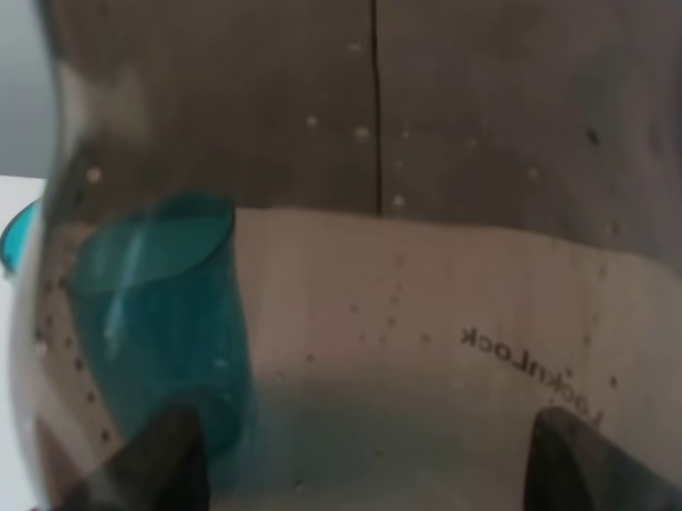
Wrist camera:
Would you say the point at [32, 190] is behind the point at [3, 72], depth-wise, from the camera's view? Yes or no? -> no
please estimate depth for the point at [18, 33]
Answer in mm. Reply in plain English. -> 475 millimetres.
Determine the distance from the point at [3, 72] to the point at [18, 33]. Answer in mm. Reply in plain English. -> Roughly 39 millimetres in a straight line.
